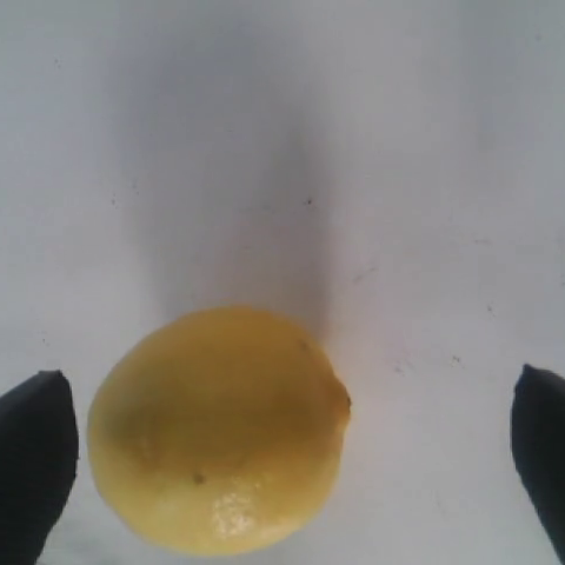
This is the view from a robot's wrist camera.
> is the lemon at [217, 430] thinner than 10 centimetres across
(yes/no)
yes
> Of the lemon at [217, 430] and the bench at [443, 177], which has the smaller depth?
the lemon
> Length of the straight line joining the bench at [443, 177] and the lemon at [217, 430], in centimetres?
8.9 centimetres
